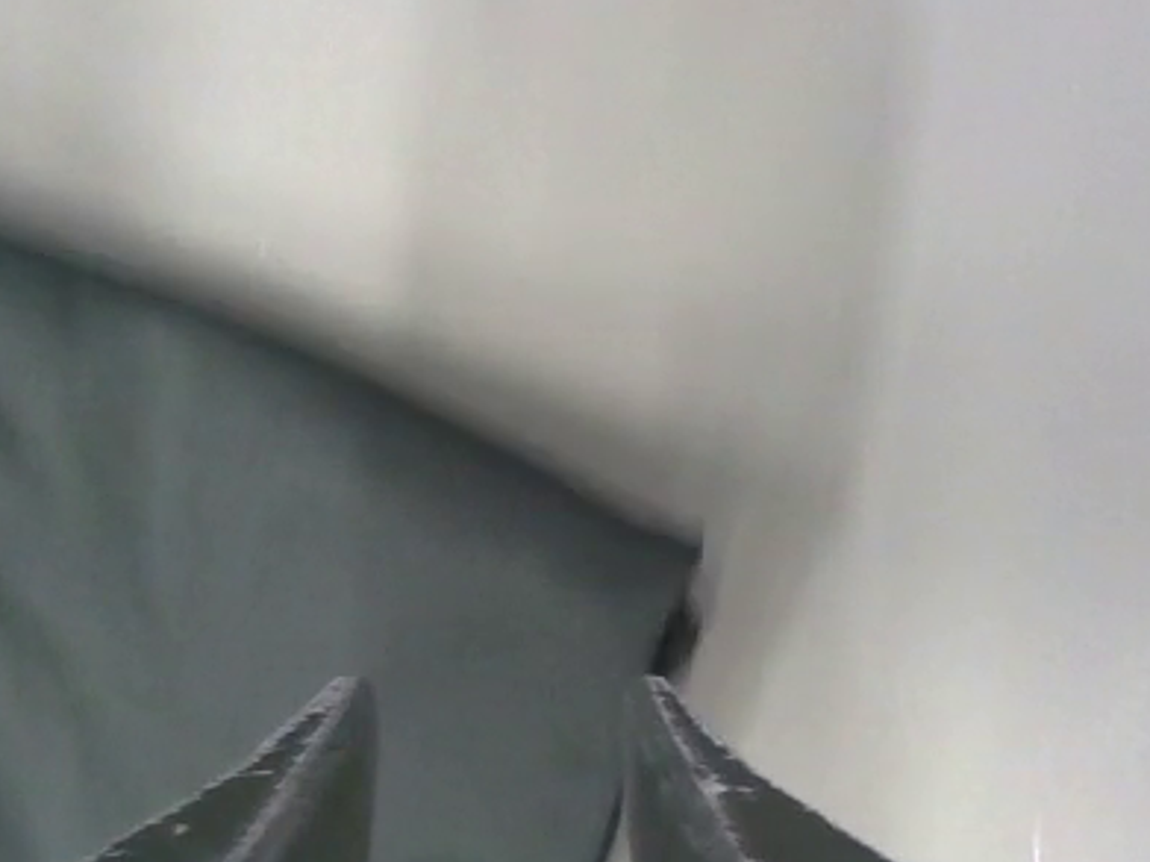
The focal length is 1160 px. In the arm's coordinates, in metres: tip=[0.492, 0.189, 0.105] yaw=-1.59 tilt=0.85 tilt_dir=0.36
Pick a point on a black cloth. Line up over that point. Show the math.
Black cloth: pixel (119, 507)
Where the gripper would land: (661, 613)
Error right in the picture ≈ -0.127 m
Error up in the picture ≈ 0.016 m
Picture right, in the arm's axes = (cos(yaw), sin(yaw)) = (cos(-1.59), sin(-1.59)) = (-0.019, -1.000)
Picture up, in the arm's axes = (-sin(yaw), cos(yaw)) = (1.000, -0.019)
Move = error right · picture right + error up · picture up = -0.127 · (-0.019, -1.000) + 0.016 · (1.000, -0.019) = (0.018, 0.127) m
Target = tip + move = (0.492, 0.189) + (0.018, 0.127) = (0.510, 0.316) m
Length of the move = √(0.018² + 0.127²) = 0.128 m
Lined up already (within 0.02 m)? 0.128 ≥ 0.02, so no
